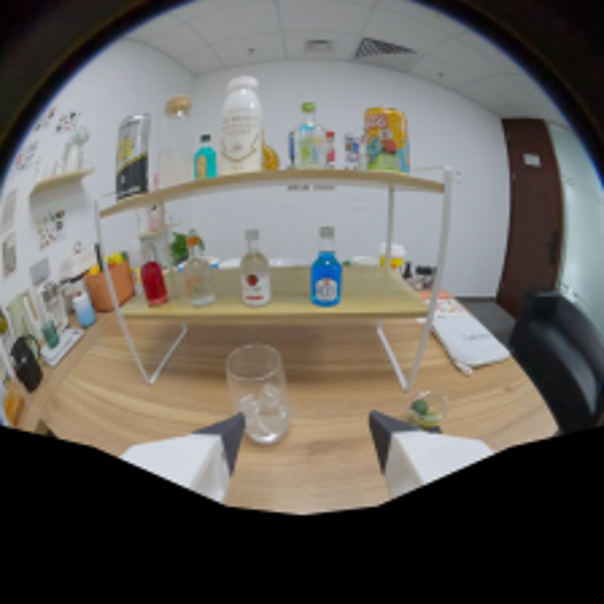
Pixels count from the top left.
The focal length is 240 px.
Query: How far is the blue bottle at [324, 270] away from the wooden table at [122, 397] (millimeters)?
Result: About 432mm
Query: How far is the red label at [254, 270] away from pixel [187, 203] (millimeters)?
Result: About 2053mm
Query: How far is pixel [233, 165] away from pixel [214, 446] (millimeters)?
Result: About 264mm
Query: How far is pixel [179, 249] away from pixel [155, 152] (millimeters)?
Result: About 817mm
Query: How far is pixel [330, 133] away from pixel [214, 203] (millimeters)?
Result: About 1208mm
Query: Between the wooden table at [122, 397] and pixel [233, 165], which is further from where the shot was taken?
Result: The wooden table at [122, 397]
